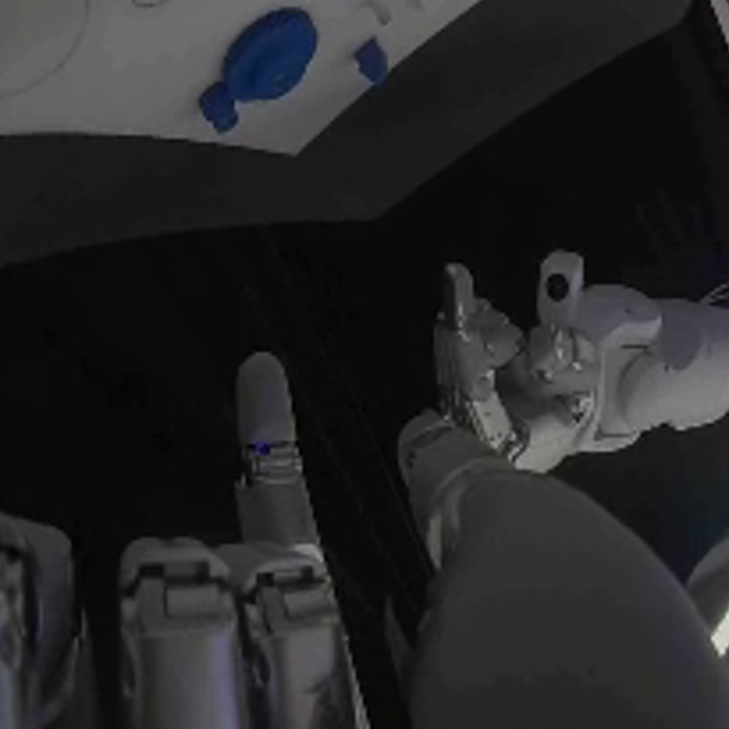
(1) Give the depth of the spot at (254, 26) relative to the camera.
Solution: 25.5 cm.
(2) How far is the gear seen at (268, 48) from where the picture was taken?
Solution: 26.2 cm.
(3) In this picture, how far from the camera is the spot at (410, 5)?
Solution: 32.3 cm.
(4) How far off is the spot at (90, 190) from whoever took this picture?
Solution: 29.1 cm.
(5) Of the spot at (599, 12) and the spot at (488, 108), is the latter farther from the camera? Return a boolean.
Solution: True
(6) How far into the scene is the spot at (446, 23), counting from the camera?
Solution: 37.1 cm.
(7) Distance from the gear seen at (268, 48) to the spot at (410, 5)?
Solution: 12.3 cm.
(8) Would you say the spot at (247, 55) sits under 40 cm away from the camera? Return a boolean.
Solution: True
